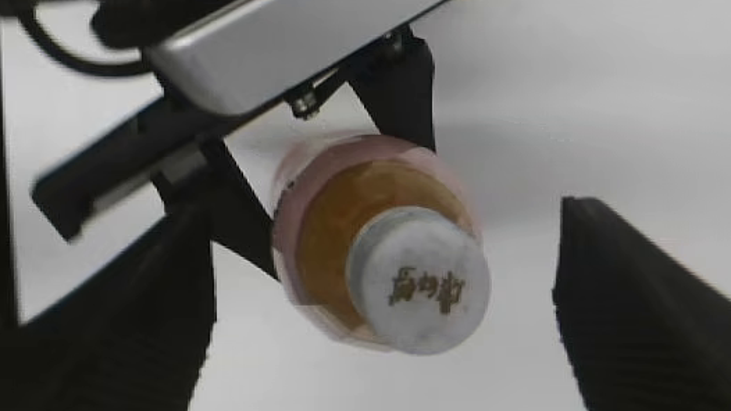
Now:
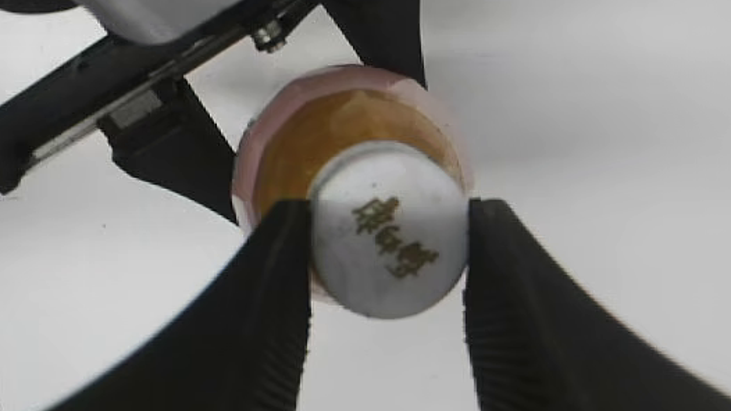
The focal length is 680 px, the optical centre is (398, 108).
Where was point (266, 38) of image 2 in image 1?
[303, 107]
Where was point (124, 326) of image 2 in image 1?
hidden
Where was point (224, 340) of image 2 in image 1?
on the gripper
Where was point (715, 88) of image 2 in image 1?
[695, 165]
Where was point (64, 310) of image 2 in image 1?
hidden
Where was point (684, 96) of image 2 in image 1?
[667, 172]
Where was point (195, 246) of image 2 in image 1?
hidden
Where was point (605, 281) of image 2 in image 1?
hidden
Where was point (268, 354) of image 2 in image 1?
on the gripper
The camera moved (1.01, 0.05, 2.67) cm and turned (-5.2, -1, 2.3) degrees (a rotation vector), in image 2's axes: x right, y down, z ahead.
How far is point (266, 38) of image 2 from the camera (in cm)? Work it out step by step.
Match in image 1: (303, 107)
Lens distortion: small
With the camera's turn undone = (303, 107) rotated by (5.2, 1, -2.3) degrees = (314, 49)
Shift in x = 314 − 266 = 48 px
Pixels from centre = 314 − 398 = -84 px
Depth = (focal length × move right − pixels from centre × move ahead) ÷ shift = (680 × 1.01 − (-84) × 2.67) ÷ 48 = (686.8 − (-224.28)) ÷ 48 = 911.08 ÷ 48 = 19.0 cm
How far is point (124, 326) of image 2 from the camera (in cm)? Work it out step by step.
Match in image 1: hidden, so can't triangulate
Depth by eye ≈ 33.0 cm
